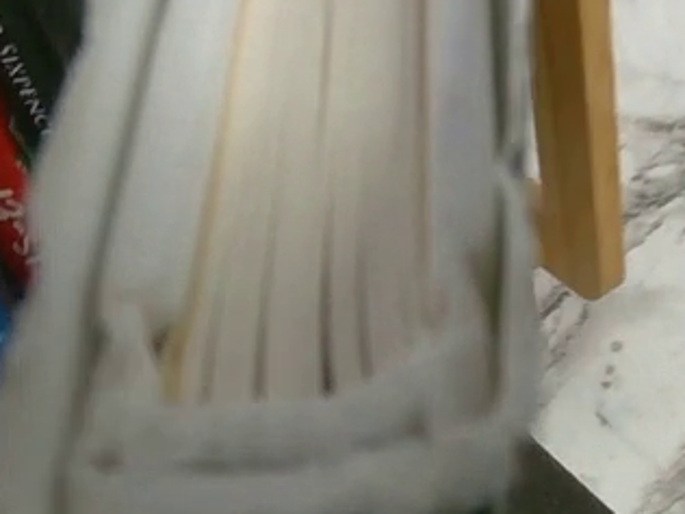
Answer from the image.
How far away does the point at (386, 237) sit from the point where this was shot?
6.2 centimetres
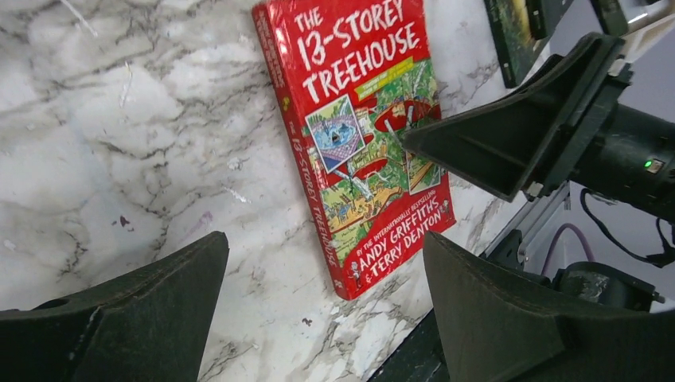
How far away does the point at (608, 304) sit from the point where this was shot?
32.2 centimetres
